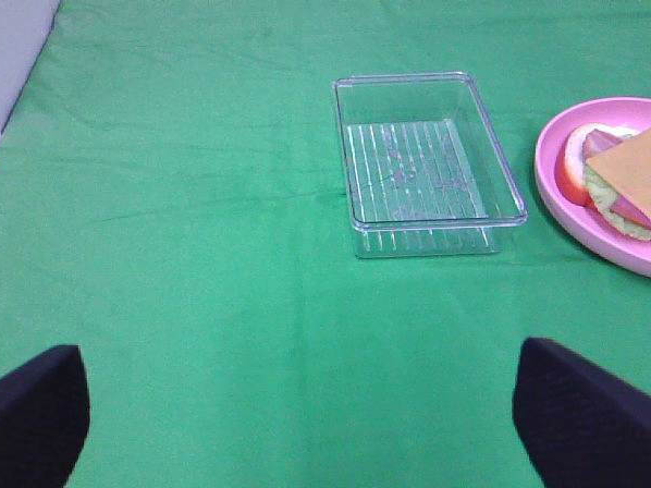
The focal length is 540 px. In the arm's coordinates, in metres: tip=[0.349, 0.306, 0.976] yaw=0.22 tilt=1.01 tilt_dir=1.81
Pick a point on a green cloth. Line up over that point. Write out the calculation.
Green cloth: pixel (156, 223)
Going straight down, the gripper lands: below the picture
Error right in the picture ≈ -0.128 m
Error up in the picture ≈ 0.248 m
Picture right, in the arm's axes = (cos(yaw), sin(yaw)) = (cos(0.22), sin(0.22)) = (0.976, 0.218)
Picture up, in the arm's axes = (-sin(yaw), cos(yaw)) = (-0.218, 0.976)
Move = error right × picture right + error up × picture up = -0.128 × (0.976, 0.218) + 0.248 × (-0.218, 0.976) = (-0.179, 0.214) m
Goal = tip + move = (0.349, 0.306) + (-0.179, 0.214) = (0.170, 0.520) m
Distance to move = √((-0.179)² + 0.214²) = 0.279 m
Lined up before moving (within 0.02 m)? 0.279 ≥ 0.02, so no
